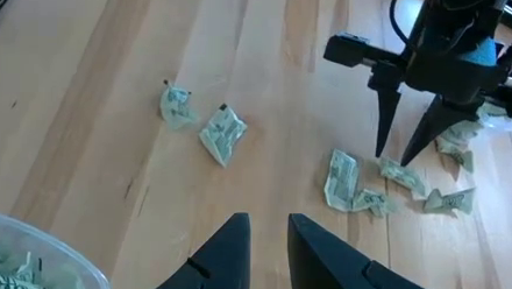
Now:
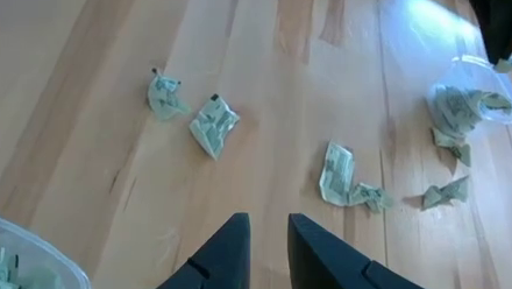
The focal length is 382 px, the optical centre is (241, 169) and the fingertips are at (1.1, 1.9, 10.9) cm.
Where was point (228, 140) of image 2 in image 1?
[236, 148]
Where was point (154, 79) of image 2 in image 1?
[165, 90]
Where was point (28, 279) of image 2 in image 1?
[51, 280]
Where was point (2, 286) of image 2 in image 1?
[29, 287]
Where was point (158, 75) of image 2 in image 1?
[170, 86]
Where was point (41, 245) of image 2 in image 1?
[62, 248]
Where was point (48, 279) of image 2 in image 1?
[70, 280]
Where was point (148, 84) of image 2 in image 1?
[160, 95]
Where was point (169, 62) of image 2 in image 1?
[179, 73]
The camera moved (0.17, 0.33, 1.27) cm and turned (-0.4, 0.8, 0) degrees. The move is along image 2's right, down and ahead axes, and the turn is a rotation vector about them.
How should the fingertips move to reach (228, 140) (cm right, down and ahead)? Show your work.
Match in image 1: (236, 148)
Lens distortion: small
With the camera's turn undone = (236, 148) rotated by (0.4, -0.8, 0) degrees = (231, 145)
Shift in y = 145 - 140 = 5 px, too small to triangulate
Estimated depth: about 30.6 cm
Right of the camera = (x - centre x) * depth / focal length = (228 - 241) * 30.6 / 382 = -1.0 cm
Down from the camera = (y - centre y) * depth / focal length = (140 - 169) * 30.6 / 382 = -2.3 cm
Offset = (right, down, depth) - fingertips = (-1.0, -2.3, 30.6) - (1.1, 1.9, 10.9) = (-2.1, -4.2, 19.7) cm
Would the fingertips close on that exact spot? no
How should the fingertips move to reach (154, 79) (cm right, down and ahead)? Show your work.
Match in image 1: (165, 90)
Lens distortion: small
With the camera's turn undone = (165, 90) rotated by (0.4, -0.8, 0) degrees = (159, 87)
Shift in y = 87 - 79 = 8 px, too small to triangulate
Estimated depth: about 28.5 cm
Right of the camera = (x - centre x) * depth / focal length = (154 - 241) * 28.5 / 382 = -6.5 cm
Down from the camera = (y - centre y) * depth / focal length = (79 - 169) * 28.5 / 382 = -6.7 cm
Offset = (right, down, depth) - fingertips = (-6.5, -6.7, 28.5) - (1.1, 1.9, 10.9) = (-7.6, -8.6, 17.6) cm
Would the fingertips close on that exact spot? no
